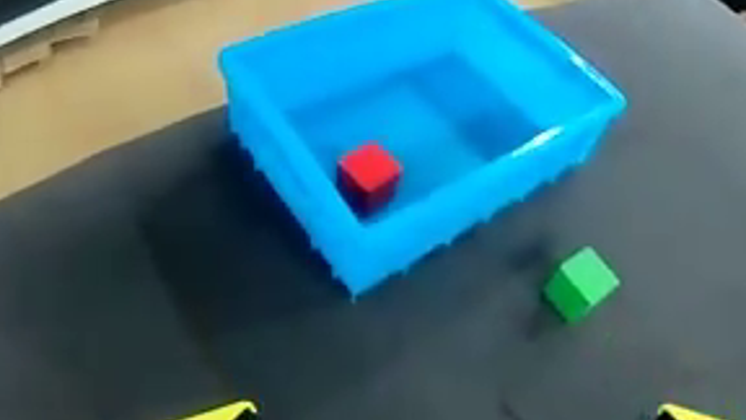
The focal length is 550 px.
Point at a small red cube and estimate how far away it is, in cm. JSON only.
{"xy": [369, 175], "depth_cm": 32.1}
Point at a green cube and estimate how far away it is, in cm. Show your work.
Location: (581, 281)
Endpoints: (555, 305), (604, 263)
Apparent span = sqrt((604 - 555)^2 + (305 - 263)^2) = 65 px
Real span ≈ 4.0 cm
Distance from the camera = focal length * real span / apparent span = 550 * 4.0 / 65 = 33.8 cm
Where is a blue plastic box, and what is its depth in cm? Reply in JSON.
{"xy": [485, 105], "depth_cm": 42.9}
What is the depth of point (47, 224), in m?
0.285
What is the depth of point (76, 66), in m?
1.284
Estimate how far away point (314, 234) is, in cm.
30.9
